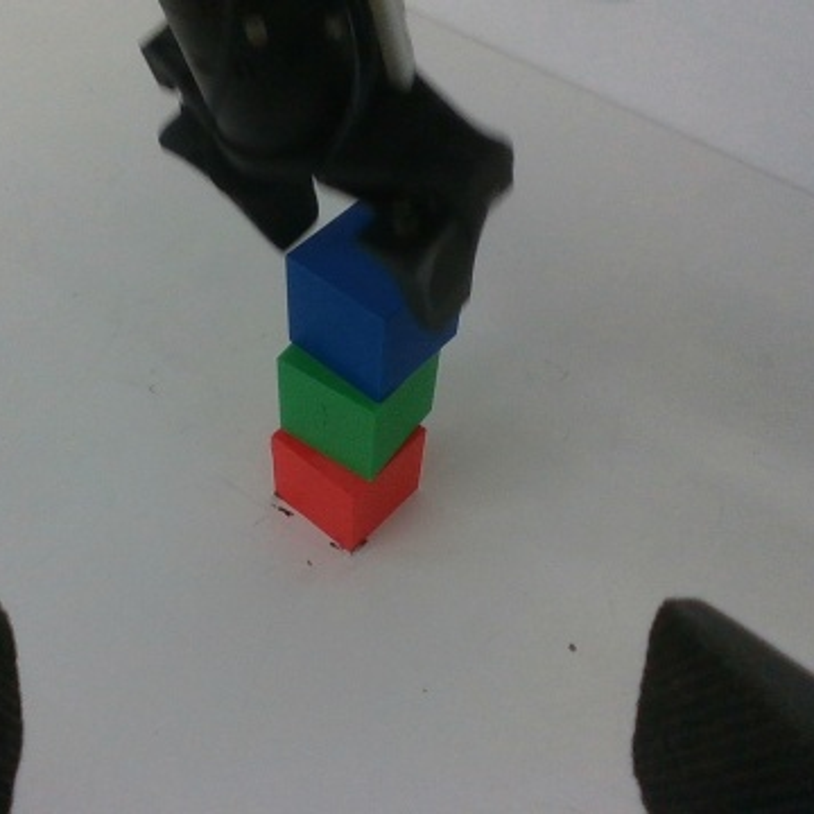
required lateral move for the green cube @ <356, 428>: Right.
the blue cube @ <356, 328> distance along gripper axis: 26 cm.
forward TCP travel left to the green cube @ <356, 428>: 28 cm.
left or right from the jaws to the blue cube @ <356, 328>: Right.
